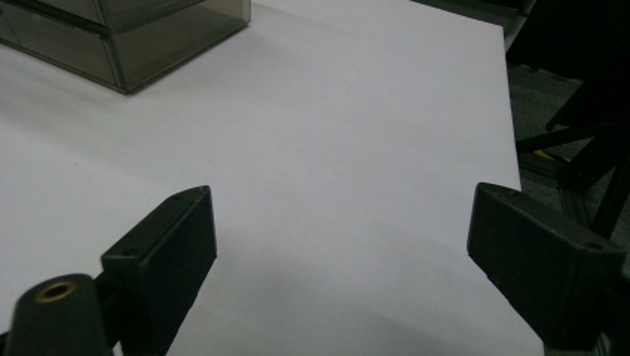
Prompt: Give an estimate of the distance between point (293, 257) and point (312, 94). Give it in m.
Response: 0.120 m

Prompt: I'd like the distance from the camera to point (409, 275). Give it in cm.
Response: Approximately 13.0 cm.

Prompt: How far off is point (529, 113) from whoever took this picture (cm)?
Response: Looks like 158.2 cm.

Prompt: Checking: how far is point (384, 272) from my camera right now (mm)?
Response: Point (384, 272) sits about 129 mm away.

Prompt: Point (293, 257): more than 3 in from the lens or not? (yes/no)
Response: Yes

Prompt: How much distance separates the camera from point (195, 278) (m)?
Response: Close to 0.079 m.

